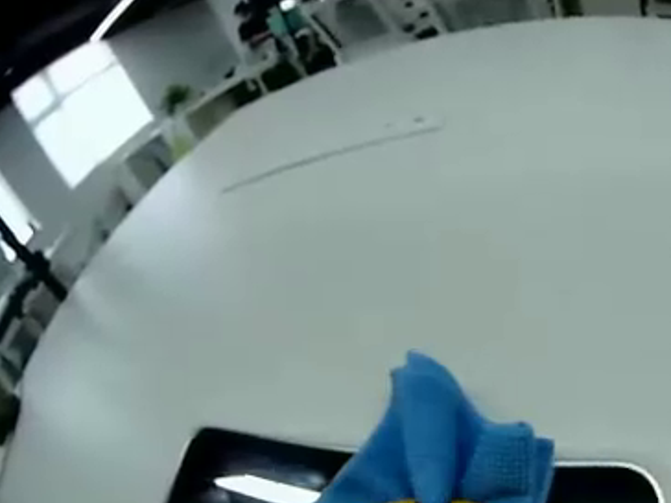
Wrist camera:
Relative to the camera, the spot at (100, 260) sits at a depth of 672 millimetres.
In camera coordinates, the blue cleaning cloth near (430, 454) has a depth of 103 millimetres.
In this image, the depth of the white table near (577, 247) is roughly 173 millimetres.
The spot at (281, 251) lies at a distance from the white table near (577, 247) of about 213 millimetres.
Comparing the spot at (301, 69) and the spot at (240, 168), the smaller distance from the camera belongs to the spot at (240, 168).
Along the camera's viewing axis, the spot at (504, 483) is 89 millimetres out.
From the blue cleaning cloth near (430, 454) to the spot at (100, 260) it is 757 millimetres.
